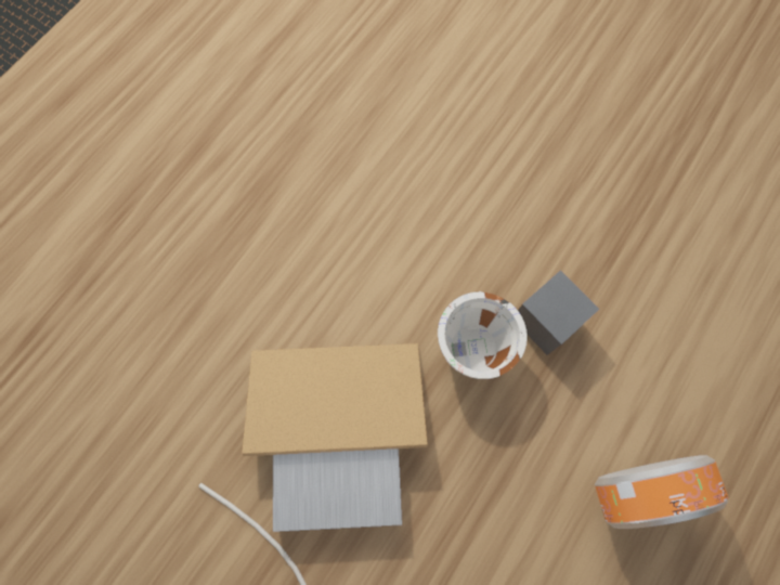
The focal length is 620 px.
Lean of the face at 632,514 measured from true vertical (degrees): 37°
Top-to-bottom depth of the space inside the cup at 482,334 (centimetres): 4.5 centimeters
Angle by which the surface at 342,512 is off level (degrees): 0°
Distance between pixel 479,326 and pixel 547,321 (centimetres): 6.0 centimeters
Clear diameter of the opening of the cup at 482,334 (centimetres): 5.8 centimeters
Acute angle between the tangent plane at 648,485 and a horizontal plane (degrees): 31°
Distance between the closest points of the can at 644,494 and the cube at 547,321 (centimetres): 10.2 centimeters
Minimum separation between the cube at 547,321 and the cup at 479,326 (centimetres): 1.1 centimeters
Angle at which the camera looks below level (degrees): 72°
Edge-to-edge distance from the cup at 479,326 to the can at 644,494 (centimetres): 10.1 centimeters
